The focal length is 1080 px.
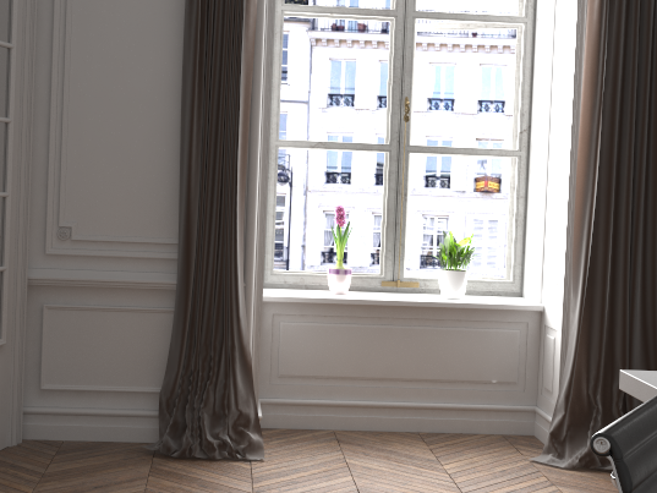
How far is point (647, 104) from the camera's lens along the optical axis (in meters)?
5.21

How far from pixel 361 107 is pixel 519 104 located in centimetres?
282

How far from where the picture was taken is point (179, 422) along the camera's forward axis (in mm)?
5039

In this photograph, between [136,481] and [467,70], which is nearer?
[136,481]

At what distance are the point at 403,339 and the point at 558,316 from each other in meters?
0.80

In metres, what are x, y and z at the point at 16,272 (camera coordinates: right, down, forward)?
(-1.44, 0.12, 4.95)

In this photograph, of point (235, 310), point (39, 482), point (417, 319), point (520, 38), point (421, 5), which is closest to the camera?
point (39, 482)

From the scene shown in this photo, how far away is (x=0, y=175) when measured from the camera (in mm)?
4771

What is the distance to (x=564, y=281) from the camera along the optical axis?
17.6 ft

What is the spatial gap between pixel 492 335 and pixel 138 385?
1854mm

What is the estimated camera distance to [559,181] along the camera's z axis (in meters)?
5.48

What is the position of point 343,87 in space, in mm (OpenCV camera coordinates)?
(118, -1295, 8763)

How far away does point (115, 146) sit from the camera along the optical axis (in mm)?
5128

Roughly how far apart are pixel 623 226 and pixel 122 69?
251 centimetres

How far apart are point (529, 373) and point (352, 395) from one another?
936 millimetres

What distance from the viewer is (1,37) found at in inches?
185

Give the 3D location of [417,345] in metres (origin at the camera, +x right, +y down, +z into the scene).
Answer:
(0.46, 0.52, 5.68)

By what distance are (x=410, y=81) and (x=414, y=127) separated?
2.92m

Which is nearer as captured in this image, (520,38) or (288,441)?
(288,441)

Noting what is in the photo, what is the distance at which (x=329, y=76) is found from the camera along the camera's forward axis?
874 centimetres

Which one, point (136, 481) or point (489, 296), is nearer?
point (136, 481)

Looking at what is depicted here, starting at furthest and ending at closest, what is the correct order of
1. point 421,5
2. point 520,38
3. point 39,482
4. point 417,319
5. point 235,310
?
point 421,5
point 520,38
point 417,319
point 235,310
point 39,482

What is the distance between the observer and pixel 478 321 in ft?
18.7
